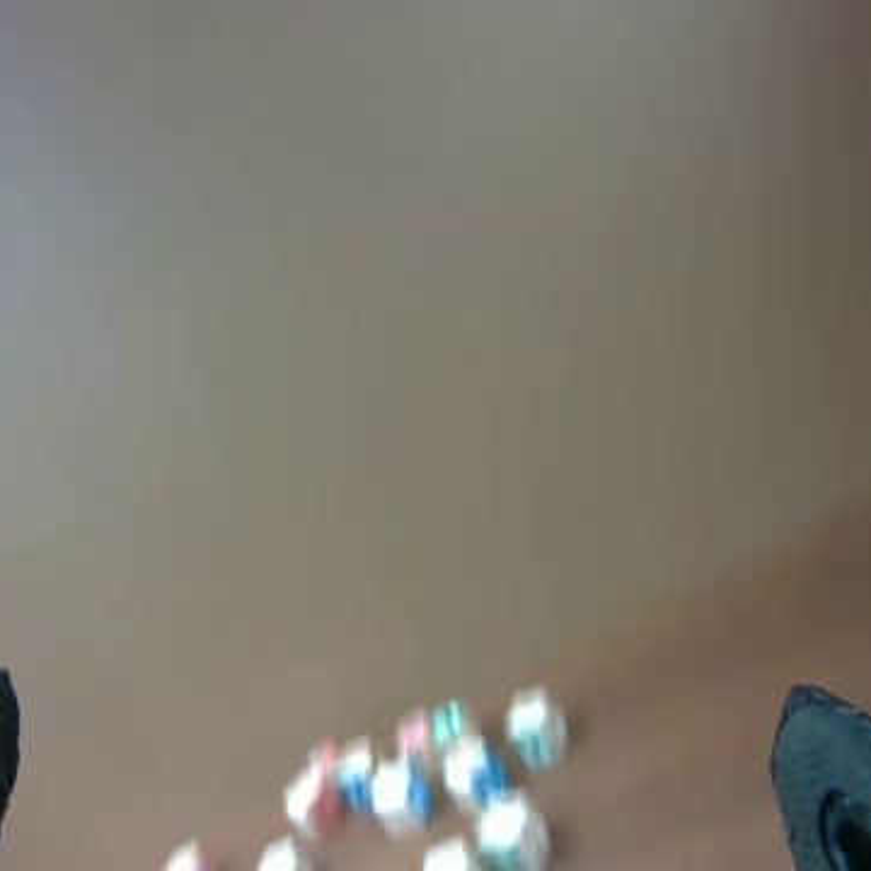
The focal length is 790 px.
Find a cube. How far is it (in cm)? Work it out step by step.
Location: (514, 833)
Edge pixels: (477, 831), (545, 831)
Size in pixels = 545 − 477 = 68 px
Actual size ≈ 4.1 cm
Depth = focal length × actual size / size in pixels = 790 × 4.1 / 68 = 47.6 cm
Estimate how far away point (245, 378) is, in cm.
65.4
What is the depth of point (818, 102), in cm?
54.4
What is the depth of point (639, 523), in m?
0.640
